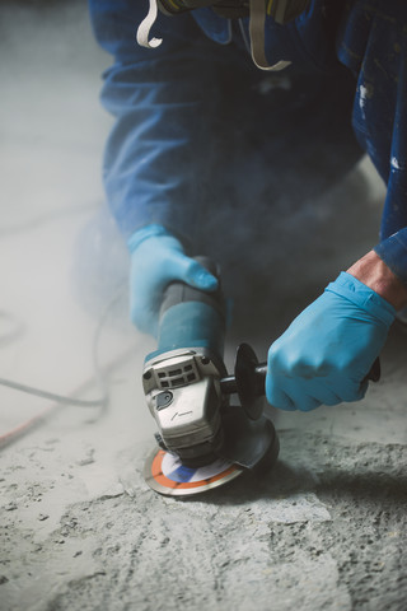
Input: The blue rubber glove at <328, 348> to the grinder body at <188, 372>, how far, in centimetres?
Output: ~13.9 centimetres
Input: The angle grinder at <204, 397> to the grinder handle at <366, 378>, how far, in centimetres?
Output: ~15.8 centimetres
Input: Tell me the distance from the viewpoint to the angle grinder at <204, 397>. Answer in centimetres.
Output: ~80.0 centimetres
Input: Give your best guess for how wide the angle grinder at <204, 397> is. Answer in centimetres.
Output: ~11.6 centimetres
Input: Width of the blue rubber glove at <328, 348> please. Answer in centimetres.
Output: ~9.2 centimetres
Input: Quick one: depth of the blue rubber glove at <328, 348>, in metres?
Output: ~0.790 metres
